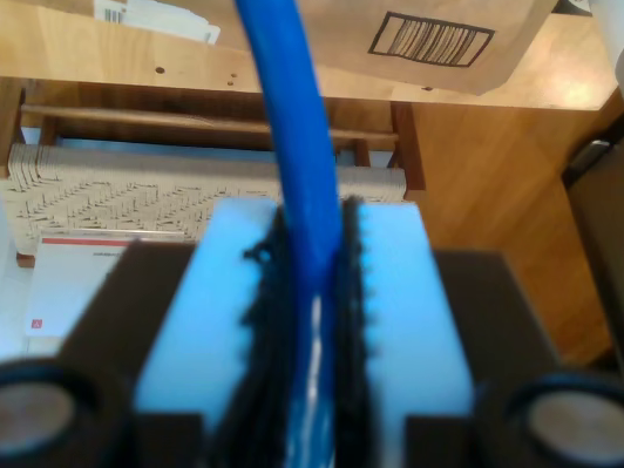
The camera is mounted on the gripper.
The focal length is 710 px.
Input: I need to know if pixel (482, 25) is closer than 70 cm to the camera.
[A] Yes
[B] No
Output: [A]
